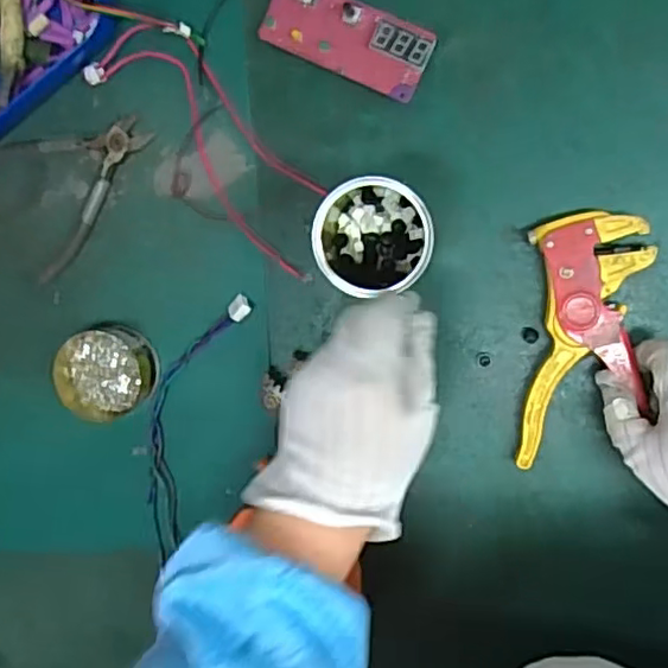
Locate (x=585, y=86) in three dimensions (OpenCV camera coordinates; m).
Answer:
(0.165, -0.162, 0.462)

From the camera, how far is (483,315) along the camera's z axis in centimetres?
48.9

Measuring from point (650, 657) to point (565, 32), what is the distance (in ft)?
1.361

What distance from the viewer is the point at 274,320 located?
519mm

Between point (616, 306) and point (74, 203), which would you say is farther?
point (74, 203)

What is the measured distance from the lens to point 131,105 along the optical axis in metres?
0.523

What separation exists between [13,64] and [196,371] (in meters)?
0.249

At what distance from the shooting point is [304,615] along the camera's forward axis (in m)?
0.327

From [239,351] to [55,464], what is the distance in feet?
0.621

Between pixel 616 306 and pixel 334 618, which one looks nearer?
pixel 334 618

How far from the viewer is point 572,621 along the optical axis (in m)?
0.497

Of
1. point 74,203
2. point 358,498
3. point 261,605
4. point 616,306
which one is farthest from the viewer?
point 74,203

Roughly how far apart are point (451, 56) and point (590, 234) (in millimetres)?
150

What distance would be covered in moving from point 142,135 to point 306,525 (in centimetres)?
31.7

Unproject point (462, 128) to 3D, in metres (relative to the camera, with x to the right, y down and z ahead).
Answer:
(0.086, -0.138, 0.477)

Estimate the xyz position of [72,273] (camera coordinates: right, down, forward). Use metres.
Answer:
(-0.193, -0.045, 0.538)

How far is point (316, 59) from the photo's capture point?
482mm

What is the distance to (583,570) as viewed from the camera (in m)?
0.493

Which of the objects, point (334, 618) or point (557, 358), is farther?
point (557, 358)

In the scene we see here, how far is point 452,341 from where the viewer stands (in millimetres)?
496

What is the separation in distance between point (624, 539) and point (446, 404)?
0.147 m

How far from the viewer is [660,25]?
45.2 cm

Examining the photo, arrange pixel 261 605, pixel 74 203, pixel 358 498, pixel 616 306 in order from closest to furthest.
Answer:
1. pixel 261 605
2. pixel 358 498
3. pixel 616 306
4. pixel 74 203
